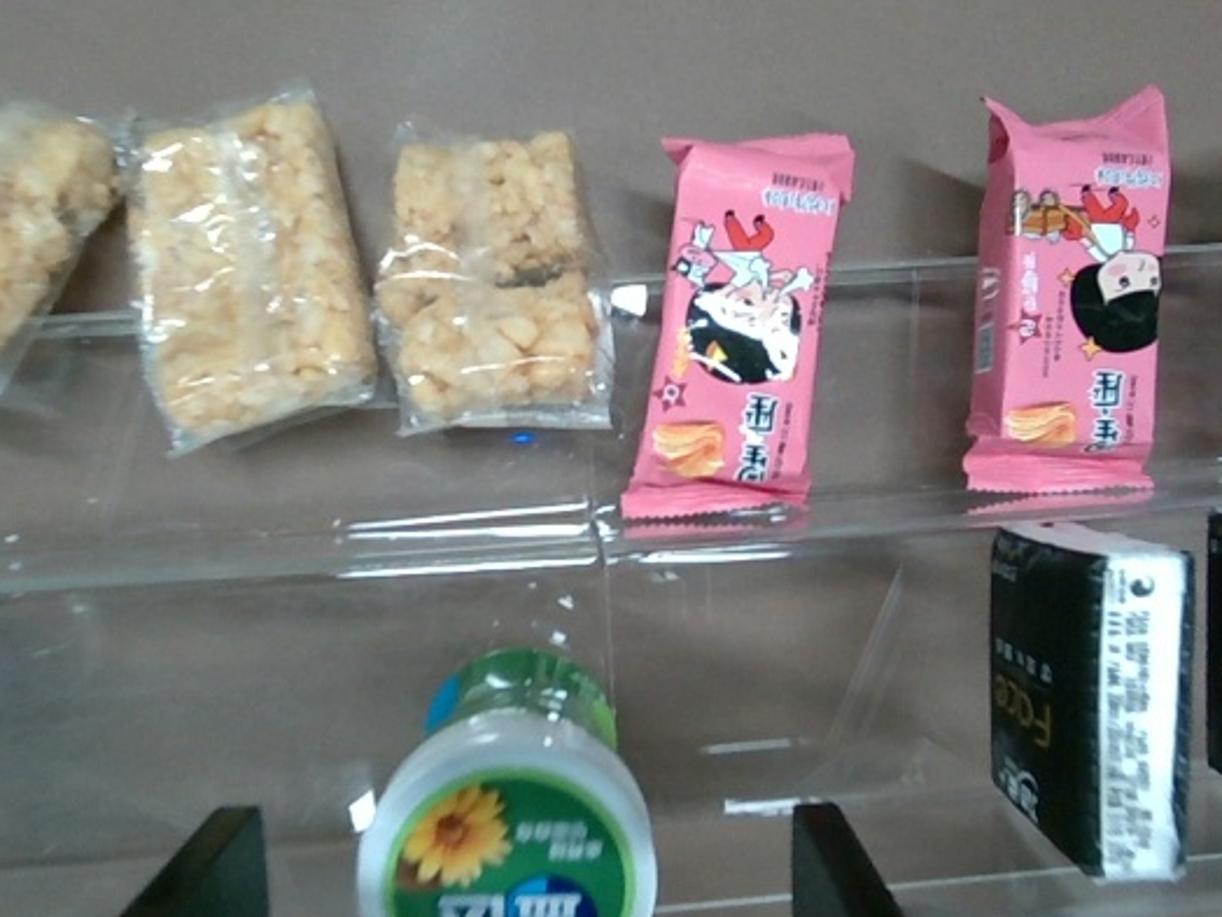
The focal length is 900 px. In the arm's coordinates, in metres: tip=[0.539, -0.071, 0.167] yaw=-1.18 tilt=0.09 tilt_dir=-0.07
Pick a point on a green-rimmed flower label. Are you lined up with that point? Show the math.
Green-rimmed flower label: pixel (509, 864)
Where the gripper would land: (538, 799)
Gap right in the picture ≈ -0.005 m
Gap up in the picture ≈ -0.013 m
Picture right, in the arm's axes = (cos(yaw), sin(yaw)) = (cos(-1.18), sin(-1.18)) = (0.381, -0.925)
Picture up, in the arm's axes = (-sin(yaw), cos(yaw)) = (0.925, 0.381)
Move = gap right × picture right + gap up × picture up = -0.005 × (0.381, -0.925) + (-0.013) × (0.925, 0.381) = (-0.014, 0.000) m
New position = tip + move = (0.539, -0.071) + (-0.014, 0.000) = (0.525, -0.071) m
Length of the move = √((-0.014)² + 0.000²) = 0.014 m
Lined up (within 0.02 m)? 0.014 < 0.02, so yes
